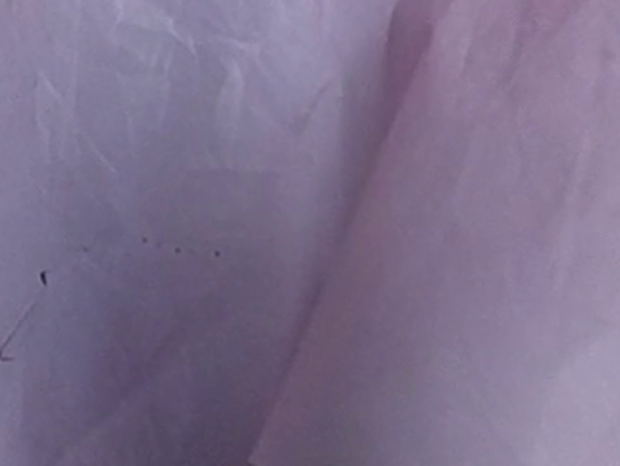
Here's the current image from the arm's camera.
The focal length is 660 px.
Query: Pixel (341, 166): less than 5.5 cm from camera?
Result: No
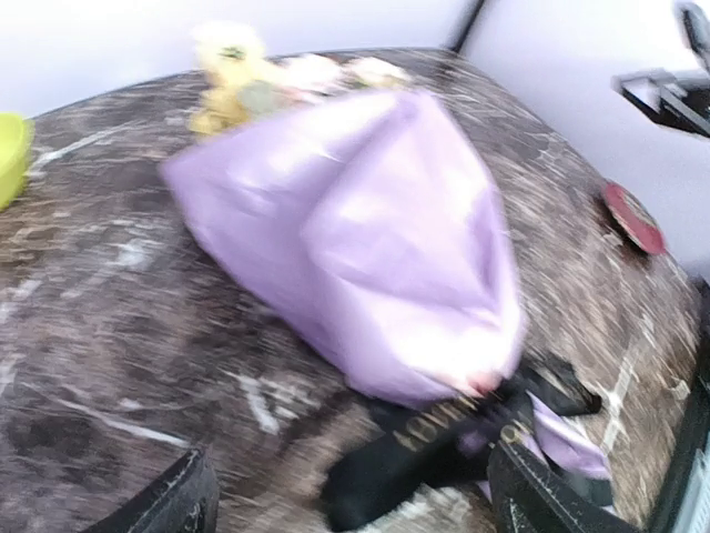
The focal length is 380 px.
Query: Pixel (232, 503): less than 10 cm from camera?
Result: No
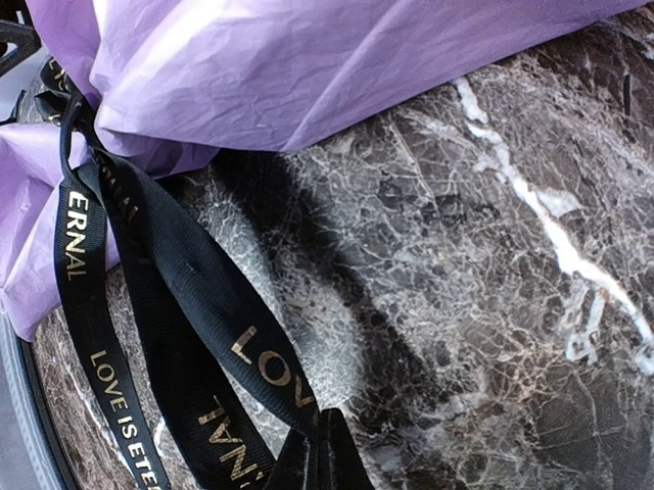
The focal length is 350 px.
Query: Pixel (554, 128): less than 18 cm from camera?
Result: Yes
